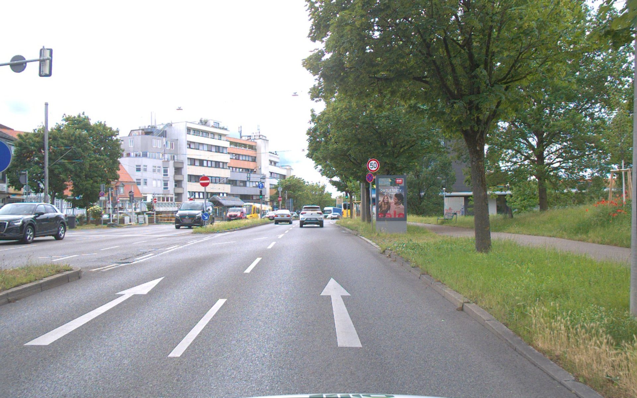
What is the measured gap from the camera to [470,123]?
481 inches

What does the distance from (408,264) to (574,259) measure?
3.48 metres

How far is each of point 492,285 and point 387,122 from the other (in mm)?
19717

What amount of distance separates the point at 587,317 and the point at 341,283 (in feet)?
15.6

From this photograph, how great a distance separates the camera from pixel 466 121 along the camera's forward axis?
12.3 m

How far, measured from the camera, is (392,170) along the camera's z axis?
2772cm

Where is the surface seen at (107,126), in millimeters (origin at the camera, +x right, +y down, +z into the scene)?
(-23853, -7305, 59125)

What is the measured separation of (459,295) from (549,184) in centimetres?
2051

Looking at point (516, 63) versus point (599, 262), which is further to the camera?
point (516, 63)

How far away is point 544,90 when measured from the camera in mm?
11929

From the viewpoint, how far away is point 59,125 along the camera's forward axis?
50.9m

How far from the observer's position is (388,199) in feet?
79.4

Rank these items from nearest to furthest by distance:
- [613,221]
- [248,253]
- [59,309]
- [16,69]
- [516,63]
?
[59,309]
[516,63]
[248,253]
[613,221]
[16,69]

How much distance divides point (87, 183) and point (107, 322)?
5304 centimetres

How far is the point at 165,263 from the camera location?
12.9 meters

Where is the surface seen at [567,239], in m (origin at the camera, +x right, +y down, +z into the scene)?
(7.61, 1.31, 16.74)

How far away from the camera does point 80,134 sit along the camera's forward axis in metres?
53.1

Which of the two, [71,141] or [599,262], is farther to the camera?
[71,141]

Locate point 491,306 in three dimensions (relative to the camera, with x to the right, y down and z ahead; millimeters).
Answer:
(2216, 1393, 7076)

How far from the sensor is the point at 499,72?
12.5 m

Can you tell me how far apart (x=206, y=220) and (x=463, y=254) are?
20.3 meters

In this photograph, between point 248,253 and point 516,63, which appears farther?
point 248,253

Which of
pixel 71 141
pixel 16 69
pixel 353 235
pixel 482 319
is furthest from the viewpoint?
pixel 71 141
